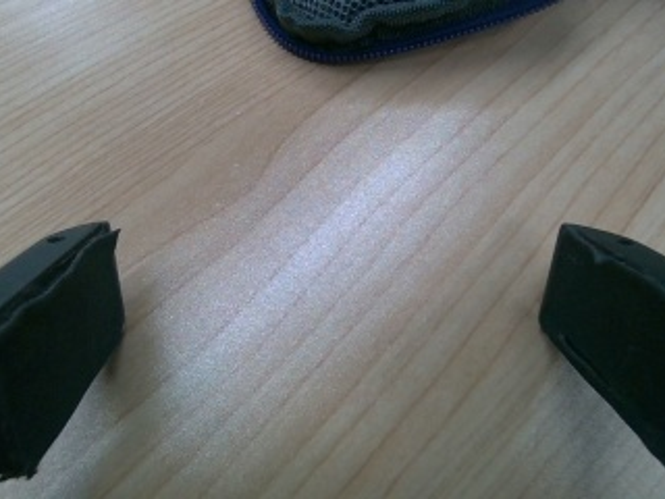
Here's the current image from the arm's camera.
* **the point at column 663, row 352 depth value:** 7 cm.
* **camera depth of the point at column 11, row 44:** 12 cm.
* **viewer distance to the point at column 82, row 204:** 10 cm.
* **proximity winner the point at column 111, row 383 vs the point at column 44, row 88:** The point at column 111, row 383.
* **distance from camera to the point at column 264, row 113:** 12 cm.
